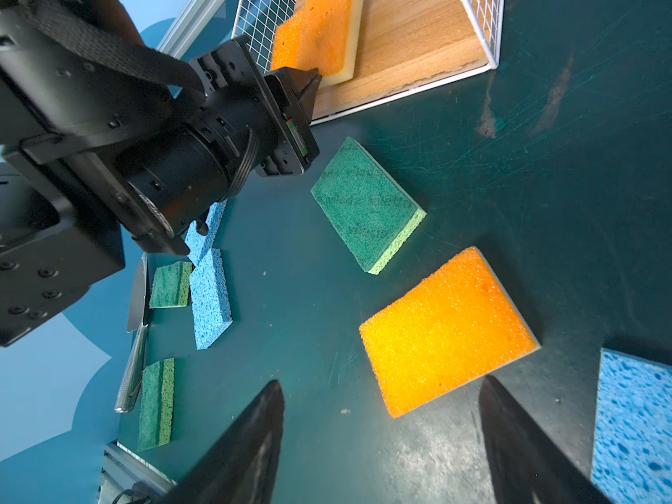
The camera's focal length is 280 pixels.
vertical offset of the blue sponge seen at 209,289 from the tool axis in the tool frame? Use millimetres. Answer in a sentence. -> The TCP, moving up or down in the tool frame to center on the blue sponge seen at 209,289, needs to go 166 mm down.
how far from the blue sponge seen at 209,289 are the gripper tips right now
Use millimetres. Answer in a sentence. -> The blue sponge seen at 209,289 is located 410 mm from the end effector's fingertips.
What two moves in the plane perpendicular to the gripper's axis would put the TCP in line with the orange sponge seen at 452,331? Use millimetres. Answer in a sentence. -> The alignment correction needed for the orange sponge seen at 452,331 in the tool frame is 53 mm to the right and 53 mm down.
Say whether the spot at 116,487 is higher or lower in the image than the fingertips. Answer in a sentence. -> In the image, the spot at 116,487 appears lower than the fingertips.
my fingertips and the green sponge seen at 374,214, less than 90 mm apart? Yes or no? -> No.
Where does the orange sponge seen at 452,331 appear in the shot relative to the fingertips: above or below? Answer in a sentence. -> In the shot, the orange sponge seen at 452,331 is above the fingertips.
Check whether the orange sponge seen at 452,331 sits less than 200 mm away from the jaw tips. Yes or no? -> Yes.
